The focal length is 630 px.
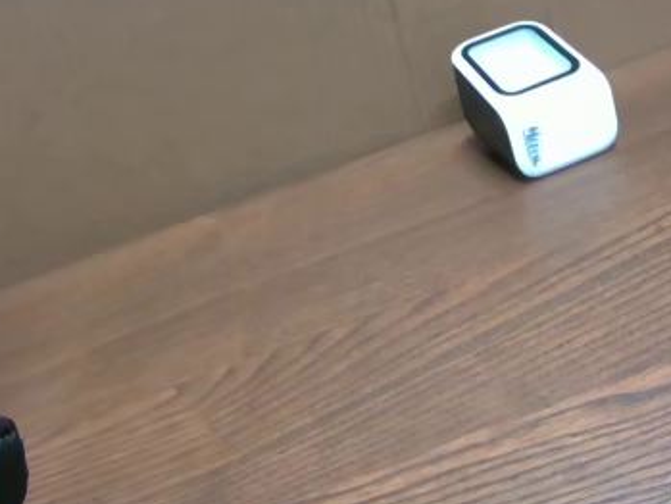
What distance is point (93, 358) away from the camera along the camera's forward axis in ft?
1.532

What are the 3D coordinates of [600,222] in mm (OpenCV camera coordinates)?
(177, -20, 413)

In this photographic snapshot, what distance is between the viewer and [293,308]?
442 millimetres

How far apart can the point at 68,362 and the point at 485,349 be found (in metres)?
0.311

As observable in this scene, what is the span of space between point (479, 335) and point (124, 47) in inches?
15.74

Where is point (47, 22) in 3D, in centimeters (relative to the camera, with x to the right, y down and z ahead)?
(-24.7, -19.7, 52.8)

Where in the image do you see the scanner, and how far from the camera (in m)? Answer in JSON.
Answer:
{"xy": [535, 99], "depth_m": 0.457}

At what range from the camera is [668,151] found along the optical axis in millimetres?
461

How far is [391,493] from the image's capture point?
291mm

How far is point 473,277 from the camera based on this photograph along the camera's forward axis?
40.5cm

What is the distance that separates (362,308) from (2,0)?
39.9cm

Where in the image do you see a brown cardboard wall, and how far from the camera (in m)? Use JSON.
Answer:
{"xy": [108, 58], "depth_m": 0.549}

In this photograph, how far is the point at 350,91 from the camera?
594 millimetres

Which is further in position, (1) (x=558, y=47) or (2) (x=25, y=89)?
(2) (x=25, y=89)

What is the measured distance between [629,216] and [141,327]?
360 millimetres

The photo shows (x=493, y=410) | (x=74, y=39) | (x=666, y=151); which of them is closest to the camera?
(x=493, y=410)

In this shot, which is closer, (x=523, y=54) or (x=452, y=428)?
(x=452, y=428)

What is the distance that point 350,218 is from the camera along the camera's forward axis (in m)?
0.524

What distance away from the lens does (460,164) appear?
0.544m
